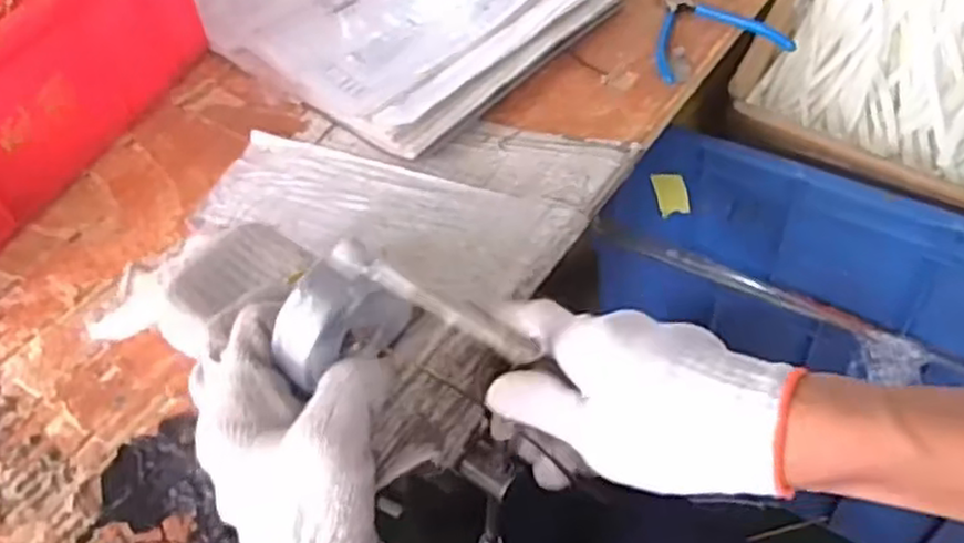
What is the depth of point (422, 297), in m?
0.349
